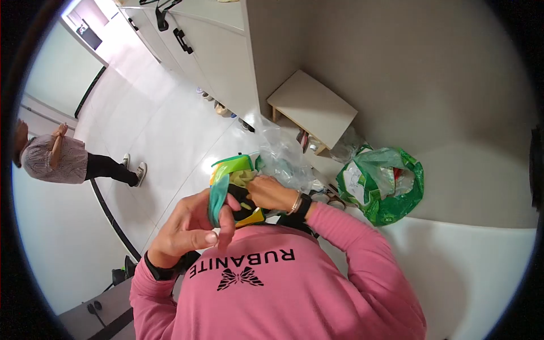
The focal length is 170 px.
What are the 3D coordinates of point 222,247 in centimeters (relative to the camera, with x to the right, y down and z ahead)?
(-7.2, 9.9, 19.9)

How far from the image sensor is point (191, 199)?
0.185m

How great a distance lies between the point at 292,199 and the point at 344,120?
475 millimetres

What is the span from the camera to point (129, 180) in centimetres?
120.3

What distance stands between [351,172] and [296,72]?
531mm

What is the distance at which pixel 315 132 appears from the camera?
680 mm

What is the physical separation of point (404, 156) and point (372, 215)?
0.238 meters

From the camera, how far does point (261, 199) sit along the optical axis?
1.235ft

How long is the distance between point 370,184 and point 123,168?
199.7 cm

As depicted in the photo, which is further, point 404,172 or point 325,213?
point 404,172

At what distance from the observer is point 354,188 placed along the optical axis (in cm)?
76.6

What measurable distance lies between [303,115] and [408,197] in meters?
0.547

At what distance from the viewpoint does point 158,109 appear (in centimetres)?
140.3

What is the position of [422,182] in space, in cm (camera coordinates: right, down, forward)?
(50.1, 4.4, 45.5)

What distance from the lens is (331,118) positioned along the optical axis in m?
0.672

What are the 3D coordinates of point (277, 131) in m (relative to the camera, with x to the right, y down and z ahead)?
(-0.007, -0.190, 0.849)

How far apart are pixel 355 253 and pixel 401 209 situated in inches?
15.19

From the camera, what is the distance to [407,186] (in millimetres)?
604

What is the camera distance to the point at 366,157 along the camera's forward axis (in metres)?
0.558
